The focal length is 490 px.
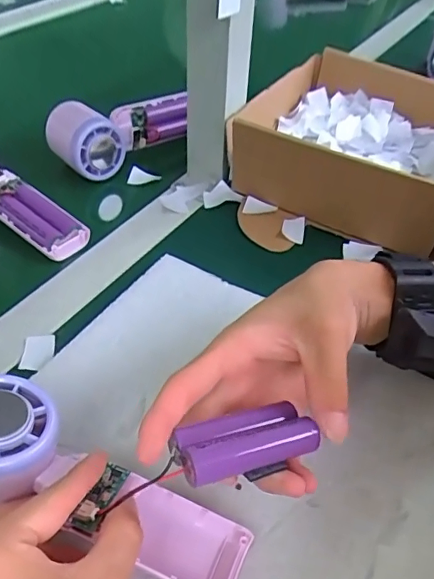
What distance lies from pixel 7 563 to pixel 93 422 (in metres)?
0.128

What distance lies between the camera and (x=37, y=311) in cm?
37.8

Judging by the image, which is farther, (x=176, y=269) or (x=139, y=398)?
(x=176, y=269)

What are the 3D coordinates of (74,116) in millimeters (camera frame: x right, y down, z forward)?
(-132, -155, 505)

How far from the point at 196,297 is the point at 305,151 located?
0.515 ft

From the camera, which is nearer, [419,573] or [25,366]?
[419,573]

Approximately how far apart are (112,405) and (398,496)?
18.3 centimetres

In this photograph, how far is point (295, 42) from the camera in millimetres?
1062

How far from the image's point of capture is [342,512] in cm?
26.2

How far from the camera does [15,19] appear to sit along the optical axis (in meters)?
0.785

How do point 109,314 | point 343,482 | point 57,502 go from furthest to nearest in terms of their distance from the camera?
point 109,314
point 343,482
point 57,502

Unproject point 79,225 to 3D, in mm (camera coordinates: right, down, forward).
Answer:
(-113, -49, 434)

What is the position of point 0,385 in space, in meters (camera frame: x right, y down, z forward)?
(-0.109, 0.050, 0.252)

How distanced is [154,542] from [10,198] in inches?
12.27

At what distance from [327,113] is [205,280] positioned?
10.89 inches

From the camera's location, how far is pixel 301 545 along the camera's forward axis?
24.9cm

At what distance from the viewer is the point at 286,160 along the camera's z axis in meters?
0.448

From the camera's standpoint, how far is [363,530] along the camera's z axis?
0.255 m

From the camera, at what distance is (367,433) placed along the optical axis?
0.992 feet

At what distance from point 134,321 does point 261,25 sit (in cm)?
83.3

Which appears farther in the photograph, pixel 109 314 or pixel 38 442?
pixel 109 314

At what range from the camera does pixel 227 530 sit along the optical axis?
0.247 meters

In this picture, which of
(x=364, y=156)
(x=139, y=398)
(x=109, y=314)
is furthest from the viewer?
(x=364, y=156)
